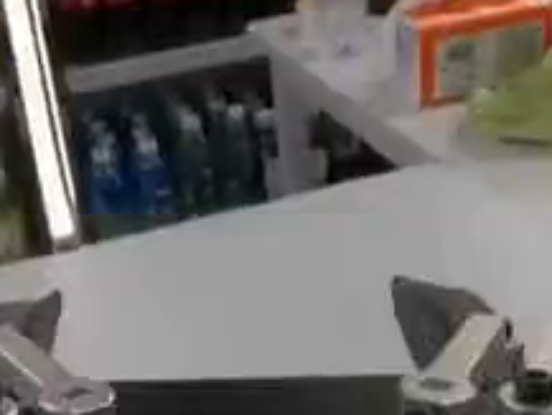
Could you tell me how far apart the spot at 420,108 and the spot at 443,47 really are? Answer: ~67 mm.
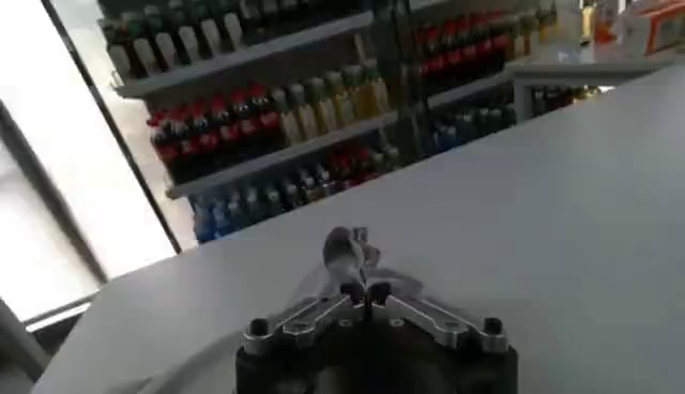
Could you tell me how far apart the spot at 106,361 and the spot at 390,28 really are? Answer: ~1185 mm.
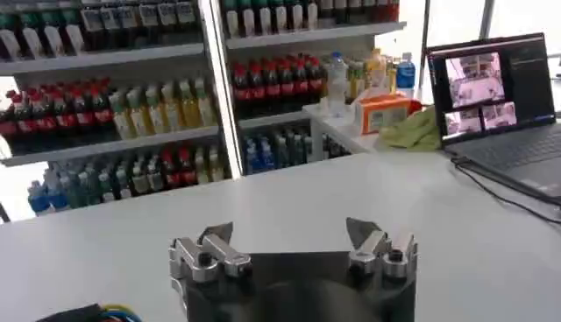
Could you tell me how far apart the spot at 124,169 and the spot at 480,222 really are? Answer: ~1406 mm.
